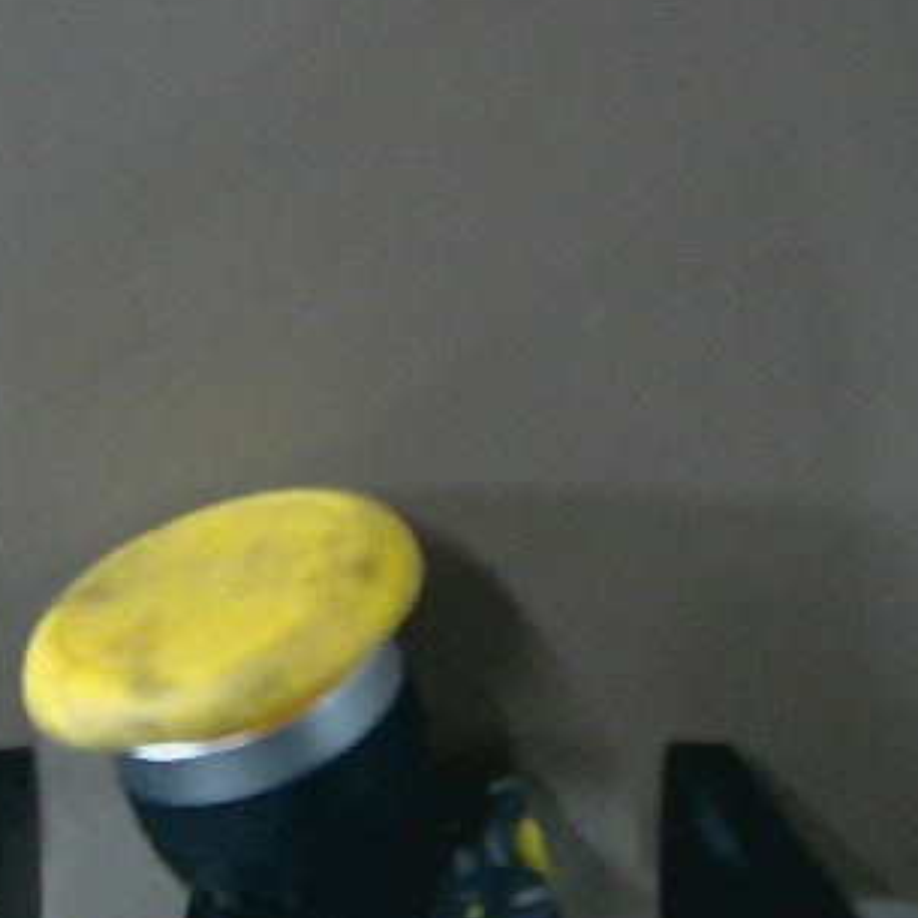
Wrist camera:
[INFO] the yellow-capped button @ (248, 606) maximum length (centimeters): 3.9
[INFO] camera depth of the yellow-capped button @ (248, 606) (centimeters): 13.0
